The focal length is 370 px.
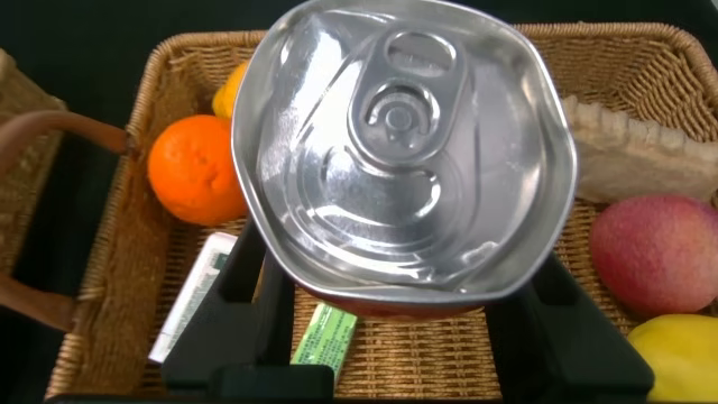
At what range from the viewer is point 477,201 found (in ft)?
0.29

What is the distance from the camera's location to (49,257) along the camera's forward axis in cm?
27.4

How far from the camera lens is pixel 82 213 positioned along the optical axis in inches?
11.36

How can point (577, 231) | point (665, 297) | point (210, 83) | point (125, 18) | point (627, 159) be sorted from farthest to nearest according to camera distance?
point (125, 18) > point (210, 83) > point (577, 231) > point (627, 159) > point (665, 297)

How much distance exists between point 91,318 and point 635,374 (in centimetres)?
23.3

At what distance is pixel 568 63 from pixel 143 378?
1.285 ft

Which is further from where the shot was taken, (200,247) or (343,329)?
(200,247)

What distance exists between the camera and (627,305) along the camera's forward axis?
22.6 centimetres

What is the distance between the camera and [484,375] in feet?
0.76

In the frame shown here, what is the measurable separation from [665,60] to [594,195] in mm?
130

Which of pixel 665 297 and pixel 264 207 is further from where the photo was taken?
pixel 665 297

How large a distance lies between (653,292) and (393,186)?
0.21 meters

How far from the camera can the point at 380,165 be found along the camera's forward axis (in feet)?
0.29

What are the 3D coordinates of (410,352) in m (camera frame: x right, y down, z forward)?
(0.035, 0.096, 0.238)

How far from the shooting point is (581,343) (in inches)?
3.15

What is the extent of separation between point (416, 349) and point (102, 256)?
0.646ft

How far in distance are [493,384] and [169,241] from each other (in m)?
0.24

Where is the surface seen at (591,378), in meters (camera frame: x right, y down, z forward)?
(0.048, 0.035, 0.073)

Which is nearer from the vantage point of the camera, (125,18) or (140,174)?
(140,174)

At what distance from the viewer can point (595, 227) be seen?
24.1 cm

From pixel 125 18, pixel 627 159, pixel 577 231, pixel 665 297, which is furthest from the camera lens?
pixel 125 18

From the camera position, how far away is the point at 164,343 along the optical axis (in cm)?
20.0

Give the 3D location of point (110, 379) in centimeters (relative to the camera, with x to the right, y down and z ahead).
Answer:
(-13.9, 9.8, 20.4)
